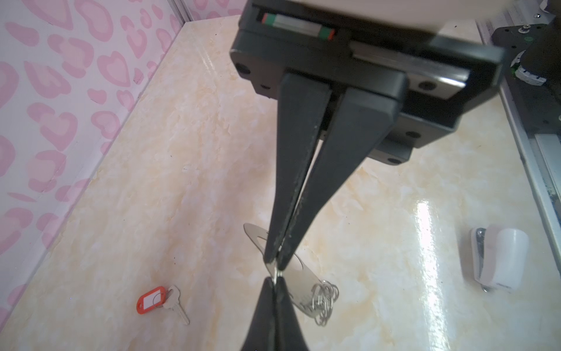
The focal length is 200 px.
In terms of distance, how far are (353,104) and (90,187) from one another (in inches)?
20.32

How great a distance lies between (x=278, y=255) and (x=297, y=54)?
8.1 cm

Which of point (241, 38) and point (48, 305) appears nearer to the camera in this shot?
point (241, 38)

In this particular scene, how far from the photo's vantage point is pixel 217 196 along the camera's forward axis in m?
0.323

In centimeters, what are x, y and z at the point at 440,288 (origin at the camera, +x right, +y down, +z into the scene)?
(18.4, 11.6, 21.4)

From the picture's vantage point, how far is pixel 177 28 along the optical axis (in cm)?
62.6

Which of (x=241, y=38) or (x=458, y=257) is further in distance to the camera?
(x=458, y=257)

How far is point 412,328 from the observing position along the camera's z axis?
20.5 centimetres

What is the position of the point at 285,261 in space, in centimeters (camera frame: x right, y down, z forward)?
(0.6, 3.8, 9.1)

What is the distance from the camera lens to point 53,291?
1.034 feet

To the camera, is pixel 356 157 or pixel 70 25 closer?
pixel 356 157

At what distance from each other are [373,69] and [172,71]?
1.861 ft

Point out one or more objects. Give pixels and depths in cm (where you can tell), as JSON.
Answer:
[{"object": "orange-tagged key", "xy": [151, 300], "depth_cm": 27.2}, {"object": "keyring", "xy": [301, 285]}]

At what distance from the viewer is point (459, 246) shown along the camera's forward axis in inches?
8.91

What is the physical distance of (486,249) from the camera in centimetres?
20.1

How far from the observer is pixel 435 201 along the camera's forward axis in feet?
0.823

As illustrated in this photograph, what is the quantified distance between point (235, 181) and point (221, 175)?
31 mm

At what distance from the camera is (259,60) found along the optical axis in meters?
0.082
